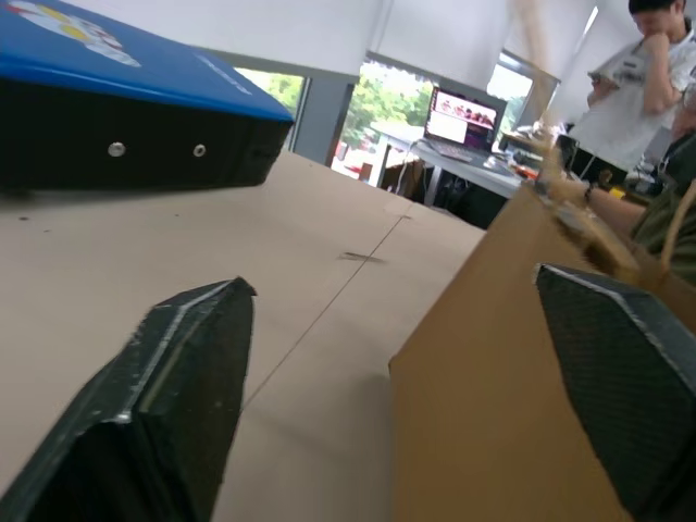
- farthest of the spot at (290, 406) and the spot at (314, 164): The spot at (314, 164)
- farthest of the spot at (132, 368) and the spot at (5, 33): The spot at (5, 33)
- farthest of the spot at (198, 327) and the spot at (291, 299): The spot at (291, 299)
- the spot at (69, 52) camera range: 31.4 cm
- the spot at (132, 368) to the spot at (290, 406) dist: 20.6 cm
